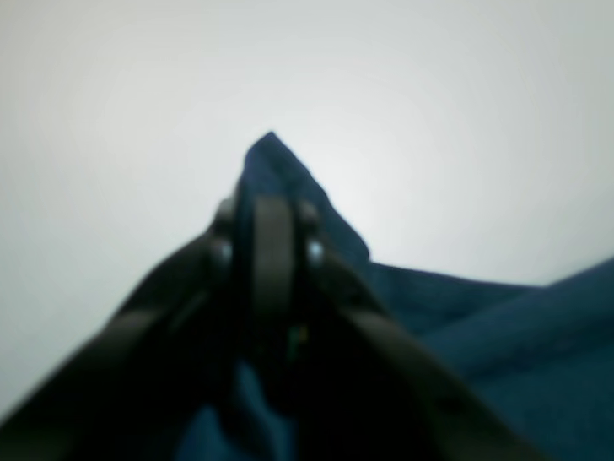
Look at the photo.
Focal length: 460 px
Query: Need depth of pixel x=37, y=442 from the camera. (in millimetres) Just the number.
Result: 50
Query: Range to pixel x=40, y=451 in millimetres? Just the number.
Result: 49
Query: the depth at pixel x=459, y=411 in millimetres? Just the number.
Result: 65
